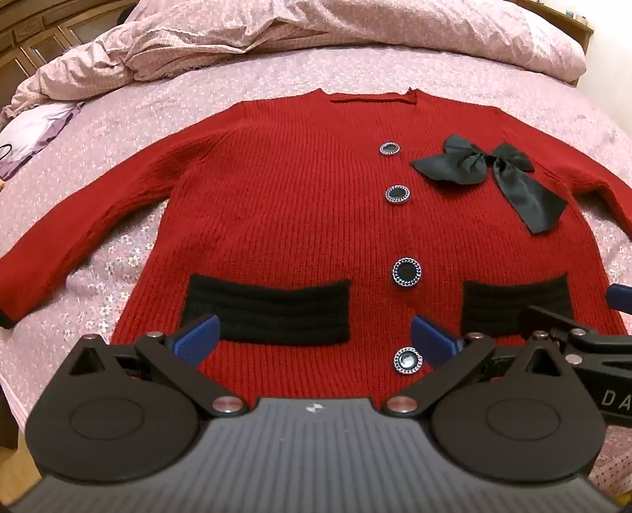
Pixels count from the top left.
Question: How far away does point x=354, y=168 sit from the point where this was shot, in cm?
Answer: I'd estimate 27.4 centimeters.

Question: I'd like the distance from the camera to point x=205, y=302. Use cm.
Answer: 20.4 centimeters or so.

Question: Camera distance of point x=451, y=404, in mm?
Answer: Approximately 57 millimeters.

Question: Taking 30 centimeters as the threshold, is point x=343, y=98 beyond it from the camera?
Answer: Yep.

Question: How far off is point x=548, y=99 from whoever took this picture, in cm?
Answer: It's roughly 44.7 centimeters from the lens.

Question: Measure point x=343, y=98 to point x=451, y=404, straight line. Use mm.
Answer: Roughly 413 millimeters.

